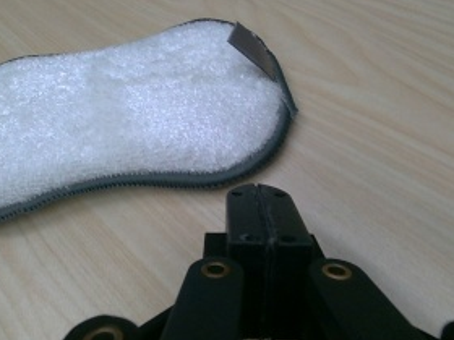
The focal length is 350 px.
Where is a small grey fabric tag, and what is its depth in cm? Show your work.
Position in the image: (242, 39)
Edges: (233, 31), (275, 66)
Size in the image = sqrt((275 - 233)^2 + (66 - 31)^2) = 55 px
Actual size ≈ 2.7 cm
Distance from the camera = focal length * actual size / size in the image = 350 * 2.7 / 55 = 17.2 cm
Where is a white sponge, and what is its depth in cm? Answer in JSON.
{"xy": [154, 110], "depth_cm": 15.6}
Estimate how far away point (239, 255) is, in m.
0.076
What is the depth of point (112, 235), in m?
0.149
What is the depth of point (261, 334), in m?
0.078
